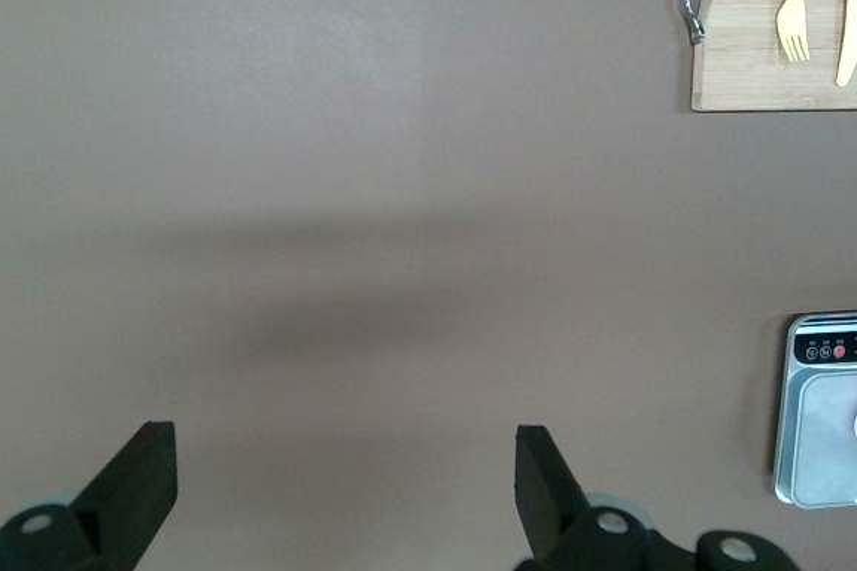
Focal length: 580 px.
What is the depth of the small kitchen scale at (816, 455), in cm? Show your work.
Real size ≈ 19.9 cm
Edge pixels: (816, 313), (816, 507)
Size in the image = 507 - 313 = 194 px
Distance from the camera = focal length × real size / size in the image = 580 × 19.9 / 194 = 59.5 cm
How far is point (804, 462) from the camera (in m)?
0.568
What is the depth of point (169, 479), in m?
0.147
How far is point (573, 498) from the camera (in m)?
0.115
